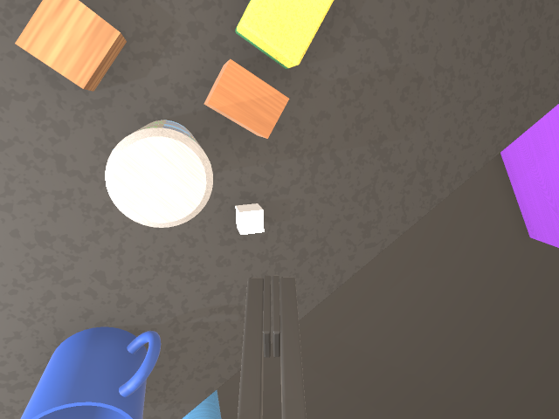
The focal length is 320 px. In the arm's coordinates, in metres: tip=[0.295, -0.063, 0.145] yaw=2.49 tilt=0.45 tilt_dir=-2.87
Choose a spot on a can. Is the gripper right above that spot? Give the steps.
Can: at (159, 175)
Going straight down, the gripper lands at: (209, 174)
Gap right in the picture ≈ -0.036 m
Gap up in the picture ≈ 0.026 m
Picture right, in the arm's axes = (cos(yaw), sin(yaw)) = (cos(2.49), sin(2.49)) = (-0.795, 0.606)
Picture up, in the arm's axes = (-sin(yaw), cos(yaw)) = (-0.606, -0.795)
Move = gap right * picture right + gap up * picture up = -0.036 * (-0.795, 0.606) + 0.026 * (-0.606, -0.795) = (0.013, -0.042) m
Target = tip + move = (0.295, -0.063) + (0.013, -0.042) = (0.308, -0.105) m
Distance to move = sqrt(0.013^2 + (-0.042)^2) = 0.044 m
Lined up (within 0.02 m)? 0.044 >= 0.02, so no
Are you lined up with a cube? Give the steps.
Cube: at (250, 218)
Going straight down, the gripper lands at: (209, 174)
Gap right in the picture ≈ 0.032 m
Gap up in the picture ≈ -0.041 m
Picture right, in the arm's axes = (cos(yaw), sin(yaw)) = (cos(2.49), sin(2.49)) = (-0.795, 0.606)
Picture up, in the arm's axes = (-sin(yaw), cos(yaw)) = (-0.606, -0.795)
Move = gap right * picture right + gap up * picture up = 0.032 * (-0.795, 0.606) + (-0.041) * (-0.606, -0.795) = (-0.001, 0.052) m
Target = tip + move = (0.295, -0.063) + (-0.001, 0.052) = (0.294, -0.011) m
Distance to move = sqrt((-0.001)^2 + 0.052^2) = 0.052 m
Lined up (within 0.02 m)? 0.052 >= 0.02, so no
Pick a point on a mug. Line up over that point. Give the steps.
Mug: at (96, 376)
Going straight down, the gripper lands at: (209, 174)
Gap right in the picture ≈ -0.105 m
Gap up in the picture ≈ -0.146 m
Picture right, in the arm's axes = (cos(yaw), sin(yaw)) = (cos(2.49), sin(2.49)) = (-0.795, 0.606)
Picture up, in the arm's axes = (-sin(yaw), cos(yaw)) = (-0.606, -0.795)
Move = gap right * picture right + gap up * picture up = -0.105 * (-0.795, 0.606) + (-0.146) * (-0.606, -0.795) = (0.172, 0.052) m
Target = tip + move = (0.295, -0.063) + (0.172, 0.052) = (0.467, -0.011) m
Distance to move = sqrt(0.172^2 + 0.052^2) = 0.180 m
Lined up to begin with (within 0.02 m)? 0.180 >= 0.02, so no
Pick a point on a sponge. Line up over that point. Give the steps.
Sponge: at (282, 27)
Going straight down, the gripper lands at: (209, 174)
Gap right in the picture ≈ 0.063 m
Gap up in the picture ≈ 0.121 m
Picture right, in the arm's axes = (cos(yaw), sin(yaw)) = (cos(2.49), sin(2.49)) = (-0.795, 0.606)
Picture up, in the arm's axes = (-sin(yaw), cos(yaw)) = (-0.606, -0.795)
Move = gap right * picture right + gap up * picture up = 0.063 * (-0.795, 0.606) + 0.121 * (-0.606, -0.795) = (-0.123, -0.058) m
Target = tip + move = (0.295, -0.063) + (-0.123, -0.058) = (0.172, -0.121) m
Distance to move = sqrt((-0.123)^2 + (-0.058)^2) = 0.136 m
Lined up to begin with (within 0.02 m)? 0.136 >= 0.02, so no
